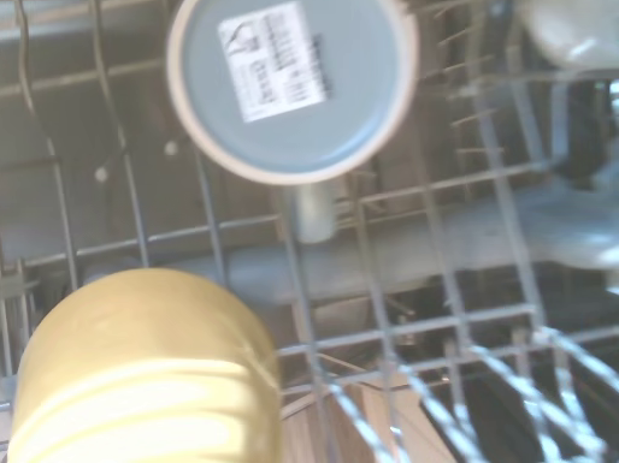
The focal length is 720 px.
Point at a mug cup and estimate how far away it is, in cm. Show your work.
Position in the image: (292, 58)
Opposite edges: (180, 7), (392, 135)
Span in the image = √((392 - 180)² + (135 - 7)²) = 248 px
Actual span ≈ 7.6 cm
Depth = focal length · actual span / span in the image = 720 · 7.6 / 248 = 22.1 cm
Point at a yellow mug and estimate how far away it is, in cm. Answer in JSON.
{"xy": [147, 364], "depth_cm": 23.6}
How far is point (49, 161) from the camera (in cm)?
32.3
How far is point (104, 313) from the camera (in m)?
0.264
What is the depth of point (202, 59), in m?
0.222
